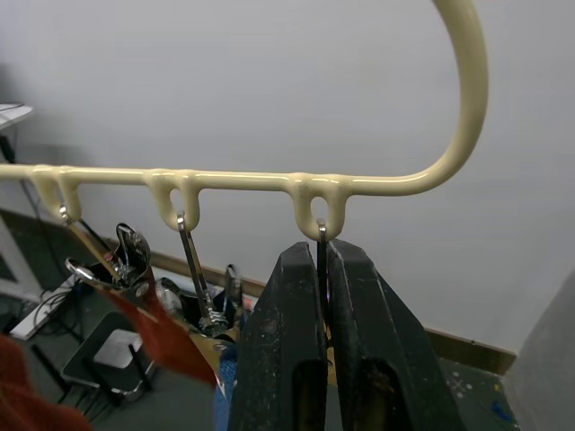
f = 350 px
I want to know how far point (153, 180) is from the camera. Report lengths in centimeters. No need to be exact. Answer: 11cm
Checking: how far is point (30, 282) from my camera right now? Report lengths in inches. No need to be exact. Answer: 42in
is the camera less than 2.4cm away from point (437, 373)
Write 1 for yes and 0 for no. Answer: 0
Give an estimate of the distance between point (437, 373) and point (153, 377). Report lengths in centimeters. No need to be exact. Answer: 102cm
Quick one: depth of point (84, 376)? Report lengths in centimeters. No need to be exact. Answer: 89cm
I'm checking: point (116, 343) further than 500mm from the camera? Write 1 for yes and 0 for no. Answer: 1
